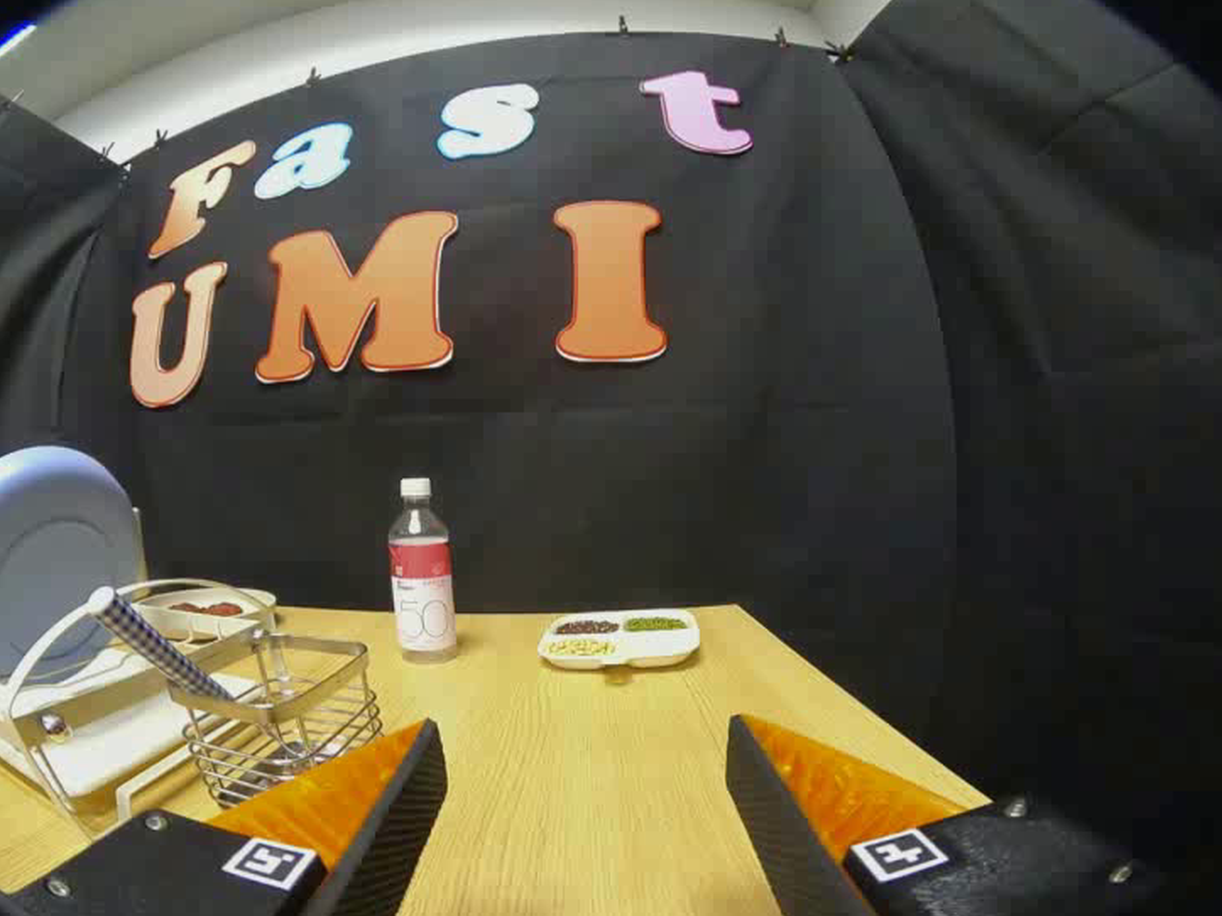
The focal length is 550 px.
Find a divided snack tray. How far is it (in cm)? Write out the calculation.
Location: (619, 637)
Opposite edges: (537, 645), (699, 636)
Size in pixels = sqrt((699 - 537)^2 + (645 - 636)^2) = 162 px
Physical size ≈ 14.9 cm
Distance = focal length * physical size / size in pixels = 550 * 14.9 / 162 = 50.6 cm
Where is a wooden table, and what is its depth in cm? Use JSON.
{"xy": [565, 884], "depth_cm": 16.3}
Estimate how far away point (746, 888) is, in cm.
15.0
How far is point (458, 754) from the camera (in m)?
0.29
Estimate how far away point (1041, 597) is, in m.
0.51
